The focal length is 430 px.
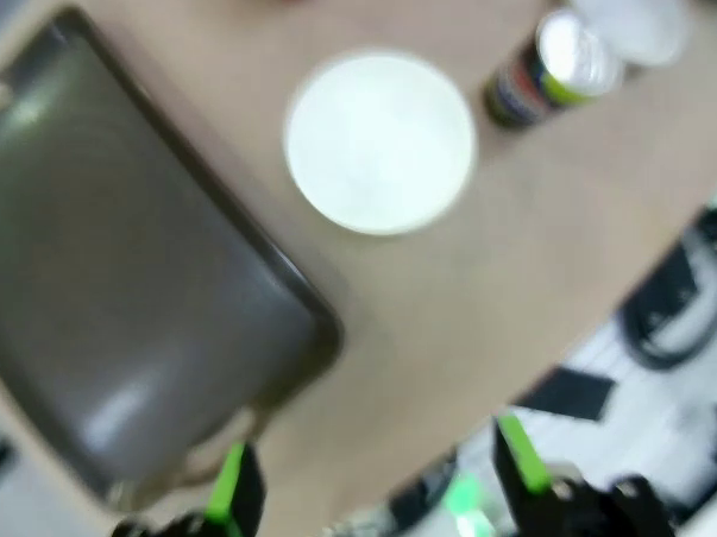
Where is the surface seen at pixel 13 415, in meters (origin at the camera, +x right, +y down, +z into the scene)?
(-0.345, 0.147, 0.314)

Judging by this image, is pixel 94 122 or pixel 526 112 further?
pixel 94 122

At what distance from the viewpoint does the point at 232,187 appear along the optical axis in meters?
0.298

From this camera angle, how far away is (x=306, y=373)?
0.296 m

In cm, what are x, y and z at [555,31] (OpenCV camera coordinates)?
(10.1, -12.2, 18.2)

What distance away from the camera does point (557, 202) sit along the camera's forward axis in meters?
0.304

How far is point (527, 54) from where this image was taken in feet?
0.674

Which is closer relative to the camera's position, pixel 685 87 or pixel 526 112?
pixel 526 112

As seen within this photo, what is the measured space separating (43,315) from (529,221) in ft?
1.339

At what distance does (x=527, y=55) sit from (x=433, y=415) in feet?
0.855

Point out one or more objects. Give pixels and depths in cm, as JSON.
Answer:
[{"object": "can", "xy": [546, 80], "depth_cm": 19.7}, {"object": "tray", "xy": [119, 289], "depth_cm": 30.2}, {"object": "white bowl", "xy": [381, 143], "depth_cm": 26.0}]

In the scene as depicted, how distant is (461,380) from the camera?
31.7 centimetres

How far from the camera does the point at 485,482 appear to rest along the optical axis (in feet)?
1.575

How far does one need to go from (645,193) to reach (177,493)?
1.581 ft

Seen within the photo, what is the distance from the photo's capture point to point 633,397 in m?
0.475

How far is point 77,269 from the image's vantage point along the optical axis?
0.982 feet

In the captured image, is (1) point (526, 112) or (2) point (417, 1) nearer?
(1) point (526, 112)

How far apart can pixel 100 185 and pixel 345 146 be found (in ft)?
0.650
